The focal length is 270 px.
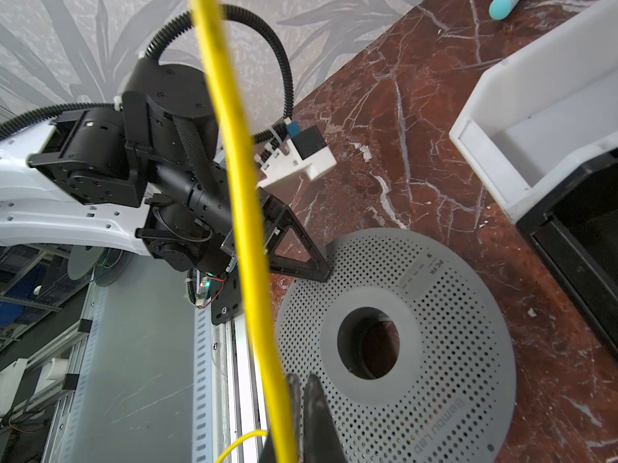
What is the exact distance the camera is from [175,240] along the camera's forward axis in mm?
348

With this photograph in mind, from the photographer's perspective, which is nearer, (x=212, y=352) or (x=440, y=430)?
(x=440, y=430)

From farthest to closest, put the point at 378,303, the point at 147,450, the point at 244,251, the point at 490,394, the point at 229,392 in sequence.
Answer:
the point at 147,450, the point at 229,392, the point at 378,303, the point at 490,394, the point at 244,251

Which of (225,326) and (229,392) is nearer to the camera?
(229,392)

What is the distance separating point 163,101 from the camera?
0.628ft

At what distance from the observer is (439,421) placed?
18.6cm

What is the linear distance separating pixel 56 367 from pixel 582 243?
3.212ft

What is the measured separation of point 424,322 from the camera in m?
0.215

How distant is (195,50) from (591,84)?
0.579m

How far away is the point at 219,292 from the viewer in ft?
1.423

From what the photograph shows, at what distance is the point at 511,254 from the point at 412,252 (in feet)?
0.335

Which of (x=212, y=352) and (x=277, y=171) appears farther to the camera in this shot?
(x=212, y=352)

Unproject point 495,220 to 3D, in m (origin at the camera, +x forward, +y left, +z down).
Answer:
(0.280, -0.187, -0.010)

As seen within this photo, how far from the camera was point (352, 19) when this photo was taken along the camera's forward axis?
0.532 meters

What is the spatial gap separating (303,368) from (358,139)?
0.321 metres

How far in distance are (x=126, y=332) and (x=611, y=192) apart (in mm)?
735

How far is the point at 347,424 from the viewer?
0.699 ft

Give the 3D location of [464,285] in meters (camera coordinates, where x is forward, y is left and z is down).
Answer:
(0.211, -0.118, 0.039)

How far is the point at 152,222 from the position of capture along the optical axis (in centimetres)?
34.9

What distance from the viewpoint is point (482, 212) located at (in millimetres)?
290

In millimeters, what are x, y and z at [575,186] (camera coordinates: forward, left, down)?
(200, -189, -30)

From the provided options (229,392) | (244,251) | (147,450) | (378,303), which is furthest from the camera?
(147,450)

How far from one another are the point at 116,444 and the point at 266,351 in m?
0.569
